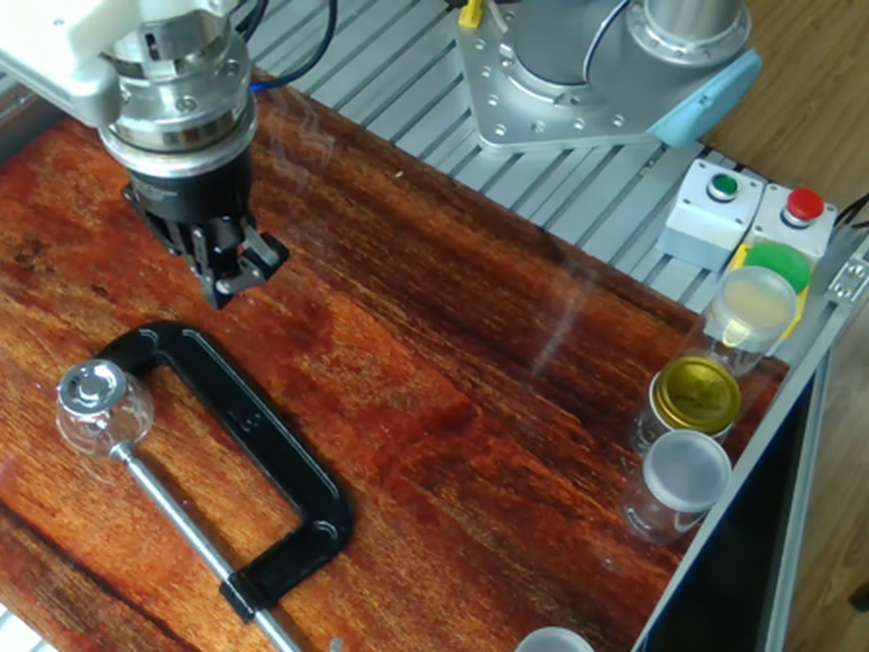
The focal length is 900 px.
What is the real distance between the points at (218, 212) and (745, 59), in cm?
57.5
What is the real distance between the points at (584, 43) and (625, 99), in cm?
7.1
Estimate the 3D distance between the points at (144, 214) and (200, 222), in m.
0.062
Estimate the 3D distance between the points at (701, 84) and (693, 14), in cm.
7.9
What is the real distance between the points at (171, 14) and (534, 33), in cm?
62.1
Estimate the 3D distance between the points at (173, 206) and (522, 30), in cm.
59.4
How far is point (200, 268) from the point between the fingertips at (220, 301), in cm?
4.5
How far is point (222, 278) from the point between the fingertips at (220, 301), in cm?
4.8
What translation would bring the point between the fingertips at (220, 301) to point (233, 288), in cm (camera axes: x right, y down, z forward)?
1.9, -0.6, -5.6
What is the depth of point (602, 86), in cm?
92.3
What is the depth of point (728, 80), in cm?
84.0
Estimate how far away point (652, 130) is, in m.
0.904
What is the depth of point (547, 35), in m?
0.943
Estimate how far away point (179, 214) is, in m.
0.524
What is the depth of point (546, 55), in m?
0.966
